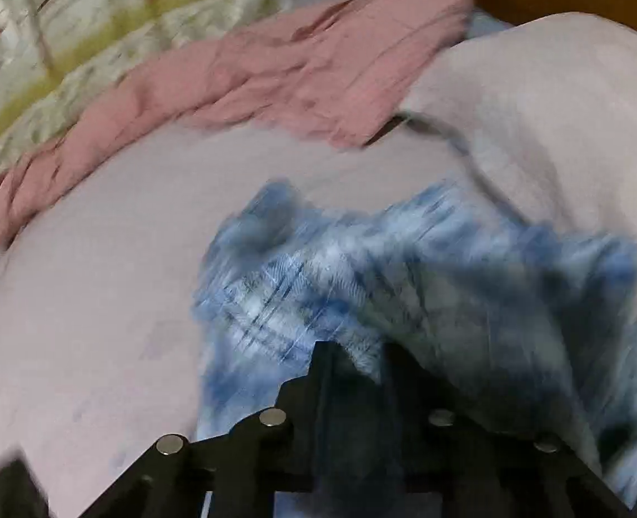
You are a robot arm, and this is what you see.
Query: What is the true 3D distance from point x=281, y=154 to point x=611, y=57?
(A) 562 millimetres (B) 2522 millimetres (C) 927 millimetres (D) 1529 millimetres
Result: (A) 562 millimetres
Query: Point x=84, y=132 or point x=611, y=57, which one's closer?
(A) point x=84, y=132 (B) point x=611, y=57
Result: (B) point x=611, y=57
Query: How far is point x=281, y=154 from where the picture was taken?
(A) 602 millimetres (B) 287 millimetres (C) 416 millimetres
Result: (A) 602 millimetres
Query: Where along the depth axis is point x=232, y=187, counting from the camera?
(A) 583 millimetres (B) 345 millimetres (C) 204 millimetres
Result: (A) 583 millimetres
Query: Compute the depth of point x=464, y=63 in camera coordinates.
(A) 359 millimetres (B) 210 millimetres
Result: (A) 359 millimetres
Query: Please verify whether the lens is less than 600 millimetres from point x=189, y=138.
(A) No (B) Yes
Result: (A) No
Query: depth of point x=632, y=116
(A) 115 millimetres (B) 199 millimetres
Result: (B) 199 millimetres
